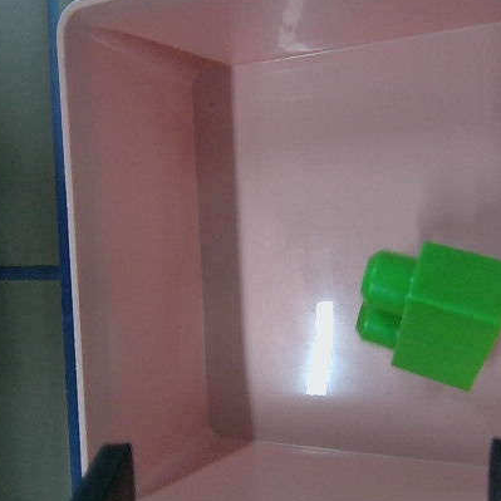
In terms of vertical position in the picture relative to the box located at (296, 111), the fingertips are further down.
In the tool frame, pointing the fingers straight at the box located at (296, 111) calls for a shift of 1 cm to the right and 11 cm up.
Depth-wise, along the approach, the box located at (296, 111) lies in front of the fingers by 18 cm.
